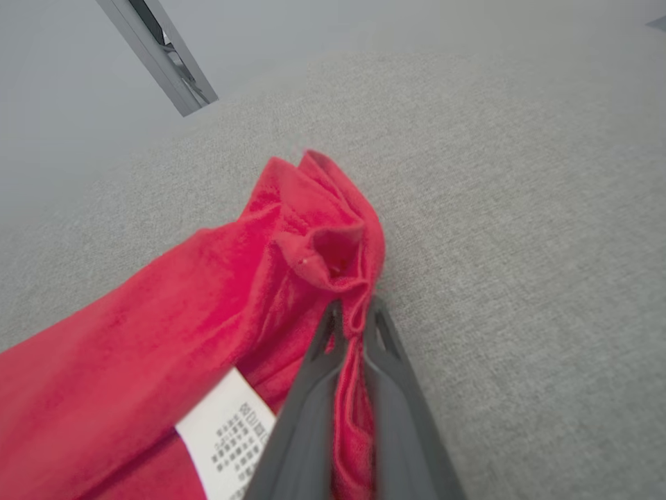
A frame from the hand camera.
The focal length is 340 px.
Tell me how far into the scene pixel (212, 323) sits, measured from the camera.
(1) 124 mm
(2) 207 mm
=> (1) 124 mm
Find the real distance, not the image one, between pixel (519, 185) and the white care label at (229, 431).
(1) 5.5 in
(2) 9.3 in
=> (1) 5.5 in
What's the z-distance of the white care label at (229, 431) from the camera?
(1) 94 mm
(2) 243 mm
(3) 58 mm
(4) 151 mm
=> (1) 94 mm
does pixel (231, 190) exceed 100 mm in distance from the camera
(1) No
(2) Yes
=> (2) Yes
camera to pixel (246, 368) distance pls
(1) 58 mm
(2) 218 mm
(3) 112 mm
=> (3) 112 mm
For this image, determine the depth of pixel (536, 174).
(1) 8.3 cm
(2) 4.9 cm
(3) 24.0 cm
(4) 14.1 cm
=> (4) 14.1 cm
